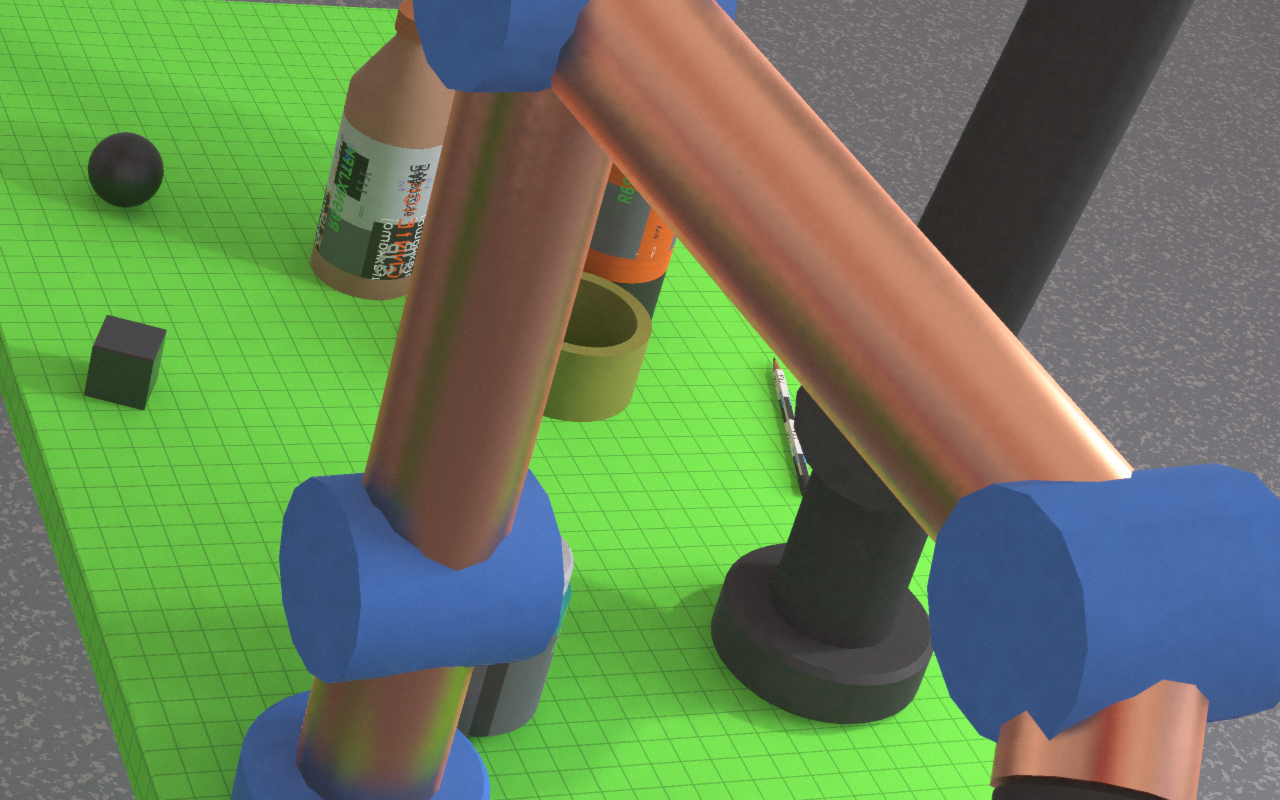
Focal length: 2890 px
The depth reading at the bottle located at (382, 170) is 1.72m.
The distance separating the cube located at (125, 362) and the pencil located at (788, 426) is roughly 0.41m.
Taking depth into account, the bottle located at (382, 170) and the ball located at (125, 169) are 0.16m apart.
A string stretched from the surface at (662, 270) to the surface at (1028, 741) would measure 0.85m.
